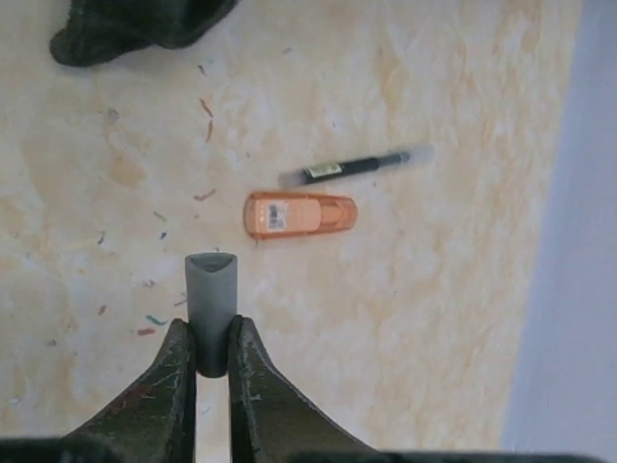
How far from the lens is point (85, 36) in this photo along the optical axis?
0.736 feet

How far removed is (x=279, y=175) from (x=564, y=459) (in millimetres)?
308

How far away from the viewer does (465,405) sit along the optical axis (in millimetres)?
501

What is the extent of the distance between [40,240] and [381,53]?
0.846ft

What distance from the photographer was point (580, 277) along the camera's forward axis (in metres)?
0.56

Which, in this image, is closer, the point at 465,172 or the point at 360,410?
the point at 360,410

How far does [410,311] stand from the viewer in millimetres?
437

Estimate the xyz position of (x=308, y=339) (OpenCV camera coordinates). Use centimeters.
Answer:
(-0.1, 6.9, 36.6)

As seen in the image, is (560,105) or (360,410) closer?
(360,410)

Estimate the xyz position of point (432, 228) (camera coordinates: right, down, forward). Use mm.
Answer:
(92, -2, 450)

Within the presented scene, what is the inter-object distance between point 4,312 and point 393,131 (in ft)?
0.92

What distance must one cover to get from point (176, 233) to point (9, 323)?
0.308 ft

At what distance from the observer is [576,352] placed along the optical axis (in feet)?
1.80

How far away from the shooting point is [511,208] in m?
0.53

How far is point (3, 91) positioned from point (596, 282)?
516 millimetres

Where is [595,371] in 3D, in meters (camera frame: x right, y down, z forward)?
(0.253, 0.125, 0.536)

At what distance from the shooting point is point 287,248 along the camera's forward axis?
34.8 cm

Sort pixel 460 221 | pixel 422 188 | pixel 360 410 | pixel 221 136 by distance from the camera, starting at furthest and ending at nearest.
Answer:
pixel 460 221 → pixel 422 188 → pixel 360 410 → pixel 221 136

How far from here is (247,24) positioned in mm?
319

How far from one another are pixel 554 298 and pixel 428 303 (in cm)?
18.4

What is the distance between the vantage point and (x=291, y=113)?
344 millimetres

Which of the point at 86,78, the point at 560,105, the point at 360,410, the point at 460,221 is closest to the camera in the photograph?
the point at 86,78

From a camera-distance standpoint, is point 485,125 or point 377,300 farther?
point 485,125
